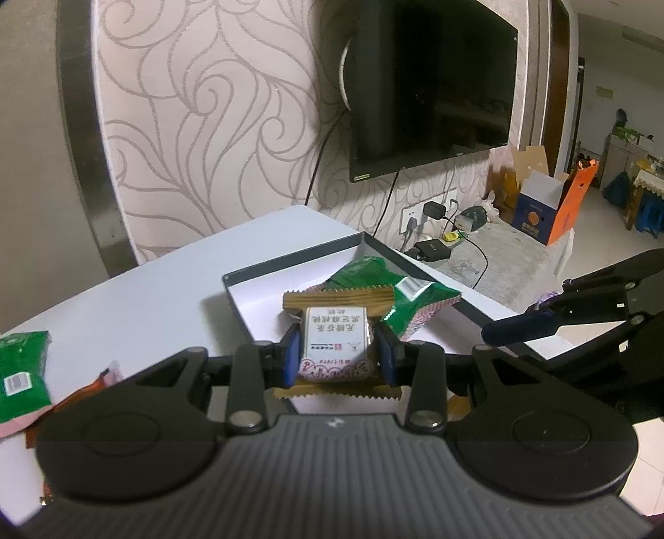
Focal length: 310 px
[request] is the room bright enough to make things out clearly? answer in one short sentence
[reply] yes, the room is lit well enough to see things clearly.
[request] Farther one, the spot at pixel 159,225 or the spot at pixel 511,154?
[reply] spot at pixel 511,154
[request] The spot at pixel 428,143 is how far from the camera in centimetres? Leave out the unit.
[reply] 74
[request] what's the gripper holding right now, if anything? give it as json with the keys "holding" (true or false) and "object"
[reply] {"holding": true, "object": "small snack pack with a gold and white wrapper"}
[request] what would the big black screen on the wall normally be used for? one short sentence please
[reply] it's normally used for watching shows and videos.
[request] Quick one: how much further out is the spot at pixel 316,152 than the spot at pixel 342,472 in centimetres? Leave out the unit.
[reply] 59
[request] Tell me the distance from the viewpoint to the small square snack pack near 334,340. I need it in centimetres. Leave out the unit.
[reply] 13
